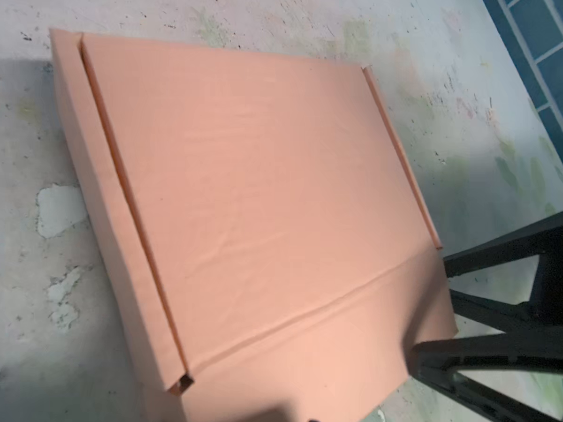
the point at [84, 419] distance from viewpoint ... 3.6in
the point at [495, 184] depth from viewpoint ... 14.4in
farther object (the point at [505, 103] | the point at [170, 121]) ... The point at [505, 103]
